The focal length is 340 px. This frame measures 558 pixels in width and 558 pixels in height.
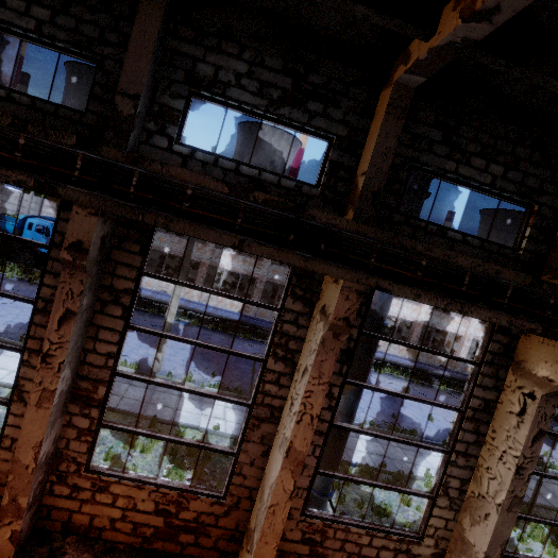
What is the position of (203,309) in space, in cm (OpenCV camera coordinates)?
(-541, 209, 2397)

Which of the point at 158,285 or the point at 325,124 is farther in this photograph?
the point at 158,285

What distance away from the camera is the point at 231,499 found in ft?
23.9

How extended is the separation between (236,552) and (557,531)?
12477mm

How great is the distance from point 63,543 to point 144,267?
5556 millimetres

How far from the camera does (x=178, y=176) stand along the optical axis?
5.20 m

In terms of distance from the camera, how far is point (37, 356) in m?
6.23

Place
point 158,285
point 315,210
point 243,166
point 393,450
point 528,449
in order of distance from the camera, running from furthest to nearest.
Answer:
point 158,285, point 393,450, point 528,449, point 243,166, point 315,210

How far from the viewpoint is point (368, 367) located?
8411mm

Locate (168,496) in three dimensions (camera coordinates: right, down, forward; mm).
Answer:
(-2260, 4369, 7063)

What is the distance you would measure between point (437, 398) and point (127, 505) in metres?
22.9

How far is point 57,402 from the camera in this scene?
19.1 ft

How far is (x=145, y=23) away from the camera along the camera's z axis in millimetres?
5174

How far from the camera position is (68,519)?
22.3 ft

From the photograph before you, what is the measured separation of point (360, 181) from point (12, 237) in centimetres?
648

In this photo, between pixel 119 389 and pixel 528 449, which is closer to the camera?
pixel 528 449

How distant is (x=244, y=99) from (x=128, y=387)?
39.0ft

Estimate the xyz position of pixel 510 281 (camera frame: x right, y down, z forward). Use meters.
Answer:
(4.19, 0.00, 6.51)

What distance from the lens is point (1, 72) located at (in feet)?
20.5

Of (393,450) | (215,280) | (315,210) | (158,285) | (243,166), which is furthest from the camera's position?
(215,280)

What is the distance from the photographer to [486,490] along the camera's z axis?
25.2 feet

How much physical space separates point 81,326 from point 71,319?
0.43 m

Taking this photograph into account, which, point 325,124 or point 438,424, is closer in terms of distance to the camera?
point 325,124
